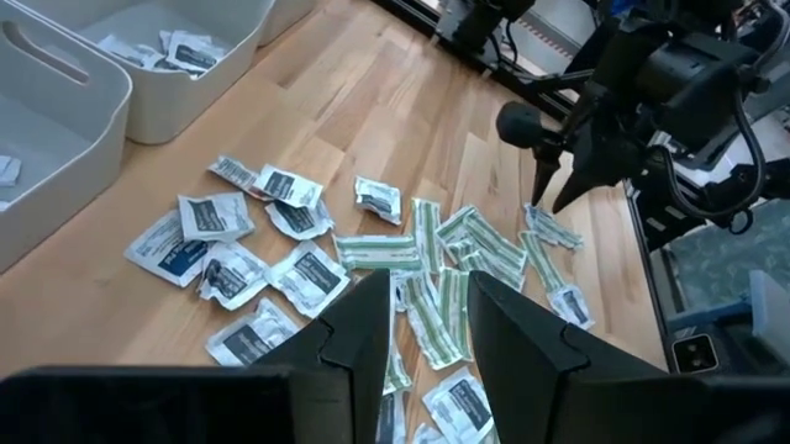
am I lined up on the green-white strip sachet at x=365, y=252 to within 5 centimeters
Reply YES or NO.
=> NO
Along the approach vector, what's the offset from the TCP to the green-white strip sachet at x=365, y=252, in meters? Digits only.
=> 0.235
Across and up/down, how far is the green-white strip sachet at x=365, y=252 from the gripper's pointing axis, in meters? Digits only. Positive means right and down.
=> [-0.039, 0.091]
